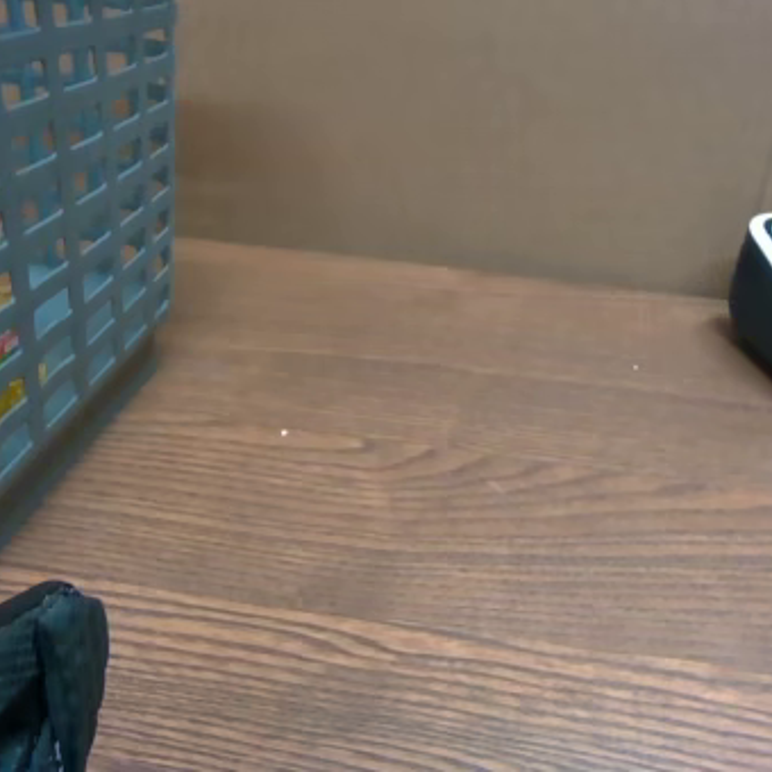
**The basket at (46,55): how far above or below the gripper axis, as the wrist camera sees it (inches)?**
2 up

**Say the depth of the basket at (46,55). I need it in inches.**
10

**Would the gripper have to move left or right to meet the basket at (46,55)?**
left

